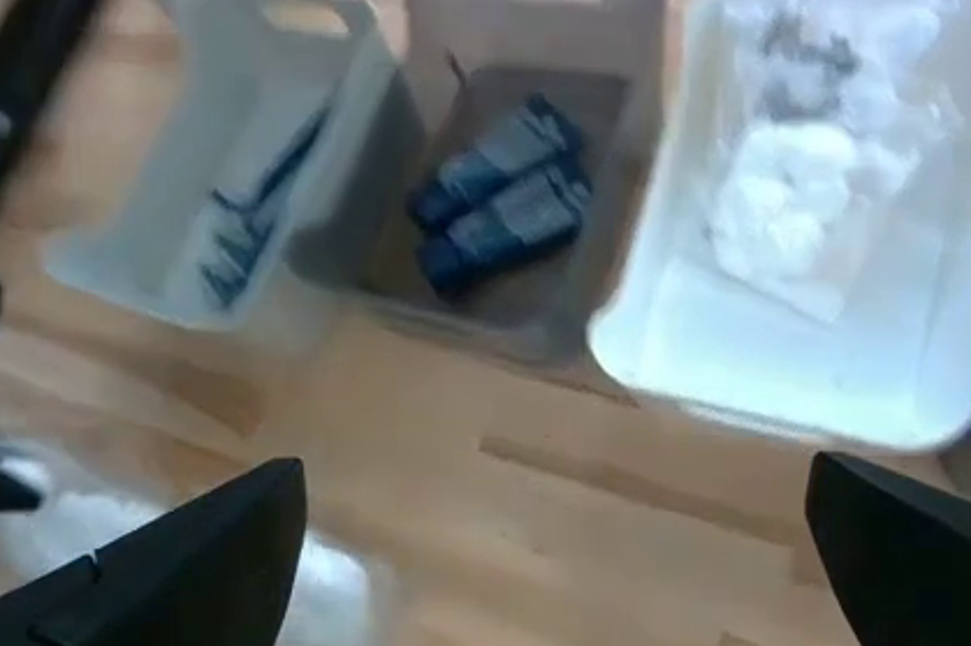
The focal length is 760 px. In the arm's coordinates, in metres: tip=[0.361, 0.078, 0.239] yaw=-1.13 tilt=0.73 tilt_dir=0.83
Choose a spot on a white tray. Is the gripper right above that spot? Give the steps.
White tray: at (870, 380)
Going straight down, the gripper lands at: (708, 570)
Gap right in the picture ≈ 0.077 m
Gap up in the picture ≈ 0.082 m
Picture right, in the arm's axes = (cos(yaw), sin(yaw)) = (cos(-1.13), sin(-1.13)) = (0.427, -0.904)
Picture up, in the arm's axes = (-sin(yaw), cos(yaw)) = (0.904, 0.427)
Move = gap right × picture right + gap up × picture up = 0.077 × (0.427, -0.904) + 0.082 × (0.904, 0.427) = (0.107, -0.035) m
New position = tip + move = (0.361, 0.078) + (0.107, -0.035) = (0.468, 0.043) m
Length of the move = √(0.107² + (-0.035)²) = 0.113 m
Lined up (within 0.02 m)? 0.113 ≥ 0.02, so no
